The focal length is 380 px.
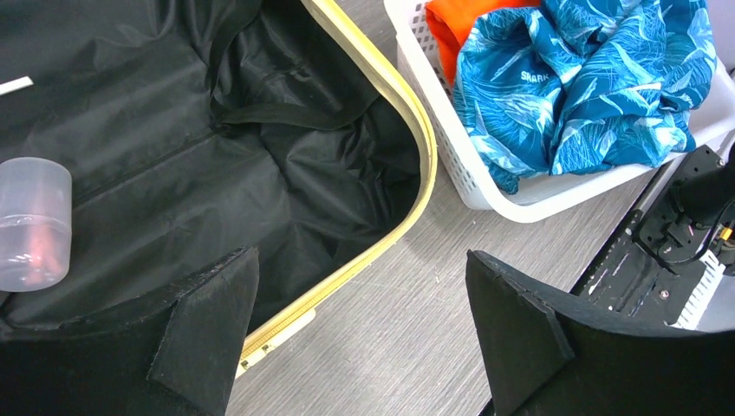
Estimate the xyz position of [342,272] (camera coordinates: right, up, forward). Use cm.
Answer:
(-1.6, -4.1, 25.0)

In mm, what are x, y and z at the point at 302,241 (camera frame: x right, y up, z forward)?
(-61, -29, 350)

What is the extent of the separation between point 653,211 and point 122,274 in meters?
0.577

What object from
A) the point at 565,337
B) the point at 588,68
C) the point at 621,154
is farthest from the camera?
the point at 621,154

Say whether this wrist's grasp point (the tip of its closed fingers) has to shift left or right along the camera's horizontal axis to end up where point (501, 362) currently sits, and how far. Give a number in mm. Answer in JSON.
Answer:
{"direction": "right", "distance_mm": 42}

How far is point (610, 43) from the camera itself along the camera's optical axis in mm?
315

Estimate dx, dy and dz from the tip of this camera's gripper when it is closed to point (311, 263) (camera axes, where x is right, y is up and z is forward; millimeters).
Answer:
(-47, -29, 188)

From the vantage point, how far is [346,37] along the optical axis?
306mm

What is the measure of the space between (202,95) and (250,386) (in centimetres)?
28.1

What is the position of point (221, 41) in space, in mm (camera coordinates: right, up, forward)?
(-142, 165, 363)

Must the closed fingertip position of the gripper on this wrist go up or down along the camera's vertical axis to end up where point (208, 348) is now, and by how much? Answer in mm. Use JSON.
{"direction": "down", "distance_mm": 20}

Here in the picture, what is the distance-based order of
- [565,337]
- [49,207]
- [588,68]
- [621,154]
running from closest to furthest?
[565,337] → [49,207] → [588,68] → [621,154]

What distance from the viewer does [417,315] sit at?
369mm

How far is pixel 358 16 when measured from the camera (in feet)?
1.516

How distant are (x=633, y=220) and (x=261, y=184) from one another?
1.440ft

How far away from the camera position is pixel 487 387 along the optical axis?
363 millimetres

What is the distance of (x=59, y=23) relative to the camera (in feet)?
1.140

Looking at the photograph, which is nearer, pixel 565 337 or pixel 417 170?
pixel 565 337

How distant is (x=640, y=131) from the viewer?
1.081 ft

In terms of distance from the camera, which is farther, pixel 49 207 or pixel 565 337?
pixel 49 207

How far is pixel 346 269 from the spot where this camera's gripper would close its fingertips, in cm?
10.5

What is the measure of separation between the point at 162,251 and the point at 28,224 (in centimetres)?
9.1

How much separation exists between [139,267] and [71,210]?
0.083m

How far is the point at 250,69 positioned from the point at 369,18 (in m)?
0.184

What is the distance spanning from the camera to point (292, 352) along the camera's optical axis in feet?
1.104

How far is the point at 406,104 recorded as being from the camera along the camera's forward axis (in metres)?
0.302

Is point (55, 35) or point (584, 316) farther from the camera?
point (55, 35)
